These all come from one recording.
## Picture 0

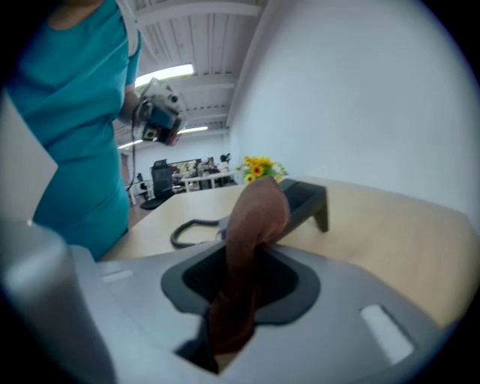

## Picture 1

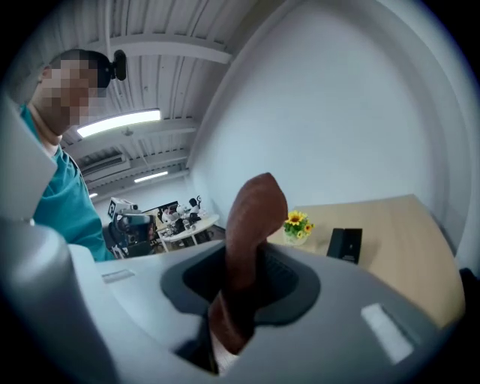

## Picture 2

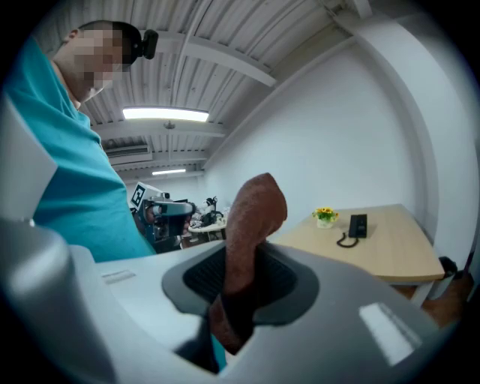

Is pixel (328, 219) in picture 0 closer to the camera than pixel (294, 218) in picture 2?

yes

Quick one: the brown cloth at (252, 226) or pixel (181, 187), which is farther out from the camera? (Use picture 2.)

pixel (181, 187)

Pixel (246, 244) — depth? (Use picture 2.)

~0.088 meters

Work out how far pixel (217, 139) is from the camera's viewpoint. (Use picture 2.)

~3.075 meters

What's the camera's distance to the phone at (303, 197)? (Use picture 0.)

~0.166 meters

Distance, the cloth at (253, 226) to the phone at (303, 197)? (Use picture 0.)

~0.117 meters

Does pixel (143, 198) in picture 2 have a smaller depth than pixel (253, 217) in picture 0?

no

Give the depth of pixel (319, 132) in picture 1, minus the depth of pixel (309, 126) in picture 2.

-0.468 meters

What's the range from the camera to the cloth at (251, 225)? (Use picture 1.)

~0.091 meters

